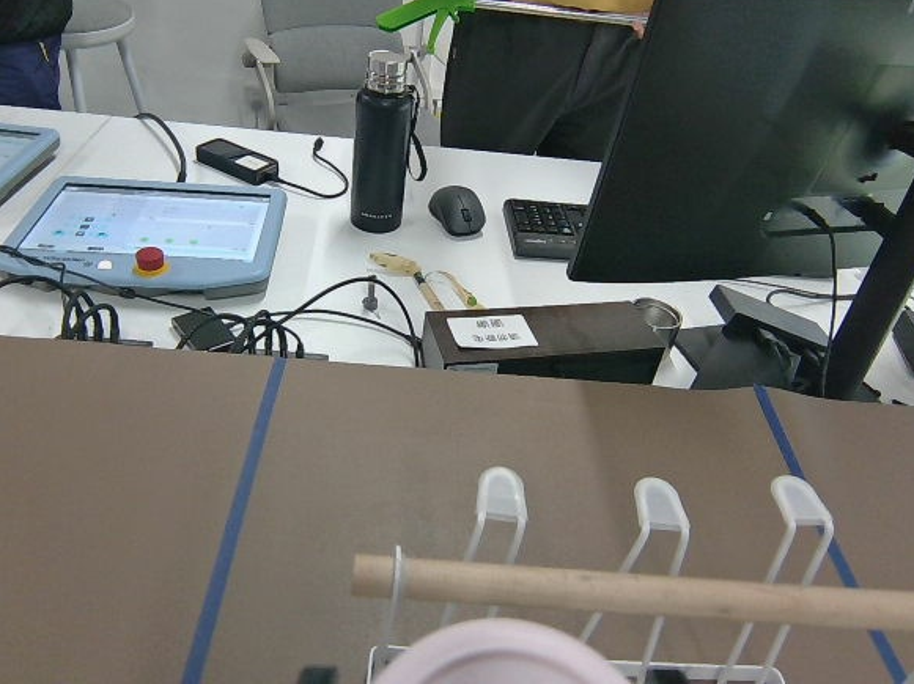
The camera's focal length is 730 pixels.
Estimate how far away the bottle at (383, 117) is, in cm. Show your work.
True span ≈ 22.9 cm
Edge pixels: (377, 232), (387, 51)
Span in the image = √((387 − 377)² + (232 − 51)²) = 181 px
Distance = focal length × true span ÷ span in the image = 730 × 22.9 ÷ 181 = 92.4 cm
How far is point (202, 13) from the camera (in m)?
2.26
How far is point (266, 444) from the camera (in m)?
0.51
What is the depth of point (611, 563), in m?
0.46
